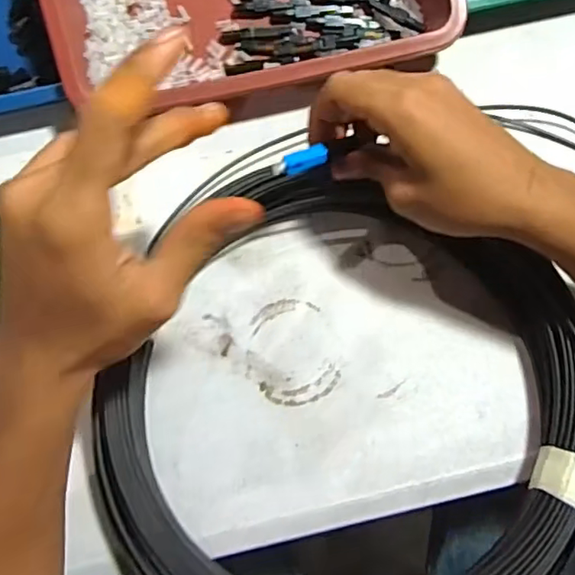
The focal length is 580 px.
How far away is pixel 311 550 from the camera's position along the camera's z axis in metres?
0.981

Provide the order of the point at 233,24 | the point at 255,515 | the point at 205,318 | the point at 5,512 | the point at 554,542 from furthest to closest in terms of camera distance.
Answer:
the point at 233,24 > the point at 205,318 > the point at 255,515 > the point at 554,542 > the point at 5,512

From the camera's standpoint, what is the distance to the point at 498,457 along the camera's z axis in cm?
33.0

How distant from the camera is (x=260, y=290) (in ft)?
1.215

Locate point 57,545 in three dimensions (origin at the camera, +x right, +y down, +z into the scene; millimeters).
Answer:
(-113, 127, 297)

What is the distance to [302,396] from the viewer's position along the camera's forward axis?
0.351 meters

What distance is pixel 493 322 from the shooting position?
13.92 inches

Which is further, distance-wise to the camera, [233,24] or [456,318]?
[233,24]

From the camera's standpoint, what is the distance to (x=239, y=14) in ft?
1.342

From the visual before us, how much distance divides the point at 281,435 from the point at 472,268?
157 millimetres

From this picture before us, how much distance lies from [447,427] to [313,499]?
0.088m

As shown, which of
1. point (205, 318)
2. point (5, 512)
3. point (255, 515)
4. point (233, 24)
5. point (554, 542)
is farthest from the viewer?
point (233, 24)

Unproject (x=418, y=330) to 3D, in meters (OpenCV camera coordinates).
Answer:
(0.082, 0.026, 0.356)

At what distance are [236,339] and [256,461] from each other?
0.241ft

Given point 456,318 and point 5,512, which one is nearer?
point 5,512

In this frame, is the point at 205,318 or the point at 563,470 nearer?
the point at 563,470

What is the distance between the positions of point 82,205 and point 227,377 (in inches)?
6.73

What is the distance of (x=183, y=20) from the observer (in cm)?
40.8

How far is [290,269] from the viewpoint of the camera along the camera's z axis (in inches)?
14.71

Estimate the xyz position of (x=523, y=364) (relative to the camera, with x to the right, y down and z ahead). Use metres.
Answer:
(0.143, 0.046, 0.344)

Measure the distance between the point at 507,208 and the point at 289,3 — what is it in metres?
0.231

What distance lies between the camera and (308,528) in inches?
12.93

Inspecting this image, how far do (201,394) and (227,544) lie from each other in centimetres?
8.4
